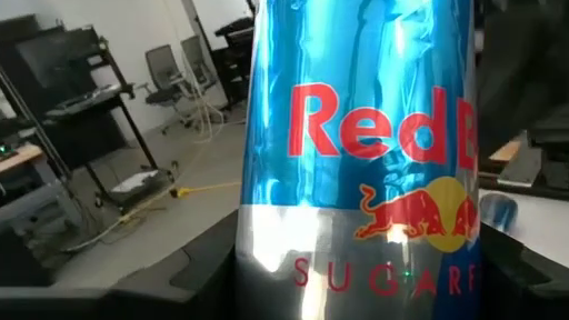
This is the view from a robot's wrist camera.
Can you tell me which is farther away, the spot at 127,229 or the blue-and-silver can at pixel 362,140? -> the spot at 127,229
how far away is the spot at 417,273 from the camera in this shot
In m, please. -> about 0.061 m
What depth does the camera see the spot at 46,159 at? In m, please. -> about 2.477 m
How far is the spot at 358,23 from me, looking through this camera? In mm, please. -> about 68 mm
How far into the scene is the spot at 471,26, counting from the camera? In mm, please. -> about 74 mm
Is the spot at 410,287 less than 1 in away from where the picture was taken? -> nope
